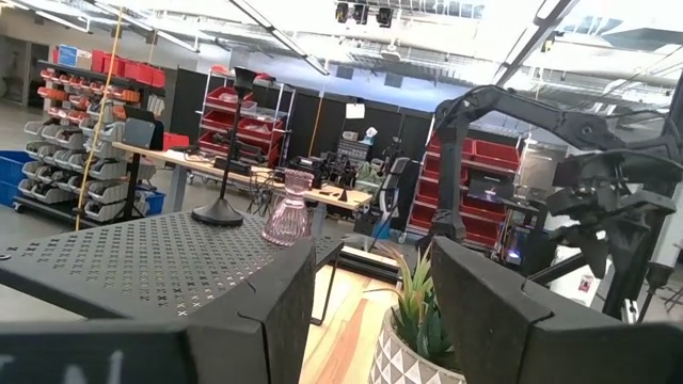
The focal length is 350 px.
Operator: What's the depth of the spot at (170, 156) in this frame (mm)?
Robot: 2341 millimetres
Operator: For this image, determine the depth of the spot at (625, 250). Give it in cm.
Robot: 51.0 centimetres
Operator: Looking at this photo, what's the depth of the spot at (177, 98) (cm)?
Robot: 493.4 centimetres
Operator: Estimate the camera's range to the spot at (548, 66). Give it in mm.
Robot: 3859 millimetres
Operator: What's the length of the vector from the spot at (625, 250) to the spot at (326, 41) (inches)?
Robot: 187.4 inches
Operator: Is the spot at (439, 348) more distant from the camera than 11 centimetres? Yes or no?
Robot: yes
